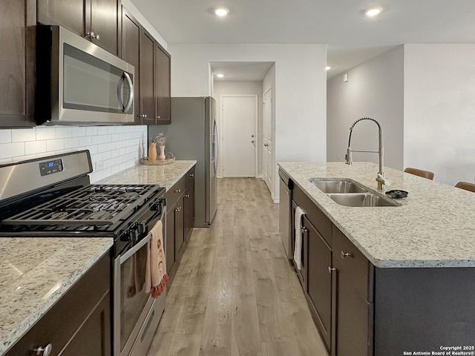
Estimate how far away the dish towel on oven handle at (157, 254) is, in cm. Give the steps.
Edges: (160, 219), (155, 297)
True size ≈ 39.8 cm
Size in the image = √((160 - 155)² + (297 - 219)²) = 78 px
Focal length ≈ 390 px
Depth = focal length × true size / size in the image = 390 × 39.8 / 78 = 199.0 cm
